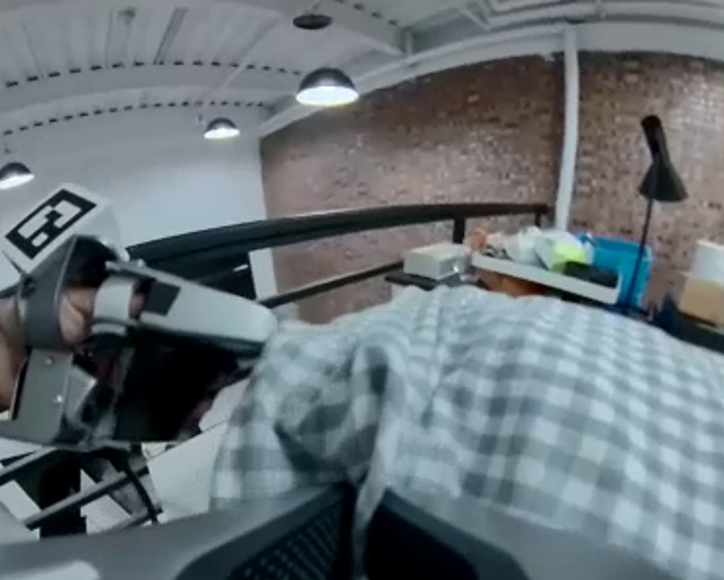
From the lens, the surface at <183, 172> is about 5.1 m away.
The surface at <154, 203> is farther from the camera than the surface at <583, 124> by 2.8 m.
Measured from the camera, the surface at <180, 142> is 4.9 m away.
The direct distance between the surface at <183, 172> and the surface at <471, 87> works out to 5.0 m.
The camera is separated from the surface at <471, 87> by 2.7 m.
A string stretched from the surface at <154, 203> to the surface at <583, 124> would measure 6.3 m.
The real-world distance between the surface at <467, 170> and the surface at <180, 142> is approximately 5.1 m.
